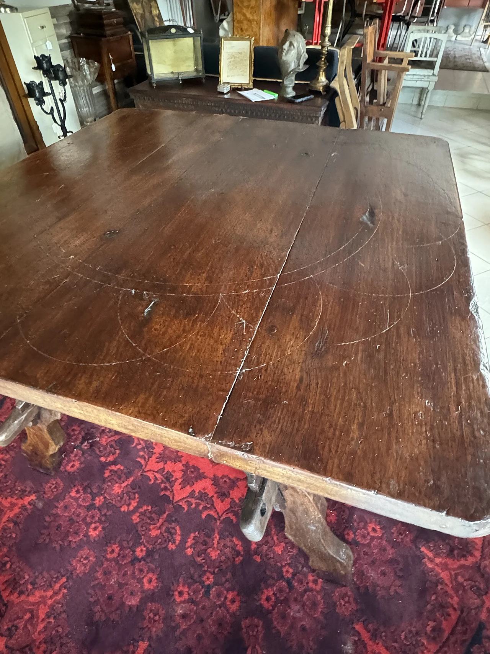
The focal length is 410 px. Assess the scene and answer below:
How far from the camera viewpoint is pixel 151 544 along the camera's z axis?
126cm

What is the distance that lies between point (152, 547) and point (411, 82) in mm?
5351

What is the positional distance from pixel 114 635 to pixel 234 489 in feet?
1.67

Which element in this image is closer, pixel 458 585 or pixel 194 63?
pixel 458 585

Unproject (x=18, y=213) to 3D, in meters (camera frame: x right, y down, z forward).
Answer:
(-0.65, -0.32, 1.18)

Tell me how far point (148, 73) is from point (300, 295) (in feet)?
9.10

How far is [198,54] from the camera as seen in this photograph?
2971 millimetres

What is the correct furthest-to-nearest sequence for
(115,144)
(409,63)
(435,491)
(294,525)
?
(409,63) → (115,144) → (294,525) → (435,491)

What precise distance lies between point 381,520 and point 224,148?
4.66 feet

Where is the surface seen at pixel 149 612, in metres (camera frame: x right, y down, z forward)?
(-0.26, 0.78, 1.12)

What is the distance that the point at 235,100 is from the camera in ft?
8.86

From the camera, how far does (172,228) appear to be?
1.14m

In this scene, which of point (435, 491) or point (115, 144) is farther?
point (115, 144)

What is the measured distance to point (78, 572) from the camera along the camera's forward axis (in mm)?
1199

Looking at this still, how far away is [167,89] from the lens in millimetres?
2893

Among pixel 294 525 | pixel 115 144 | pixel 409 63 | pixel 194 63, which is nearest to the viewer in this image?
pixel 294 525

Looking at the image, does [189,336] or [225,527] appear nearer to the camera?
[189,336]

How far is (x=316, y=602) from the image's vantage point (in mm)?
1132

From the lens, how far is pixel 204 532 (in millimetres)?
1287

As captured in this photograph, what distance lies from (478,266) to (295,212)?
168cm

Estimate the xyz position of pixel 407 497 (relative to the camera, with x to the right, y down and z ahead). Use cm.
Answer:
(23, 24, 58)

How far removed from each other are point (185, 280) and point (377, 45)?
18.8ft

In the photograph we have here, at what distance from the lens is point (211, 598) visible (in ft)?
3.77
